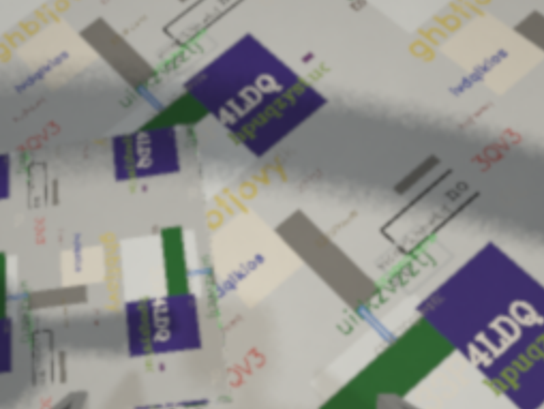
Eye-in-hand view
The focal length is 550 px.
For this photo, is pixel (429, 264) or the box at (97, 279) closer to the camera? -> The box at (97, 279) is nearer.
For this photo, is pixel (46, 262) or pixel (416, 260) closer to the camera? -> Pixel (46, 262) is nearer.
For this photo, is pixel (148, 97) or pixel (22, 232) closer to the camera? -> Pixel (22, 232) is nearer.
At what distance from the camera does pixel (91, 399) appear? -> Roughly 21.8 centimeters.
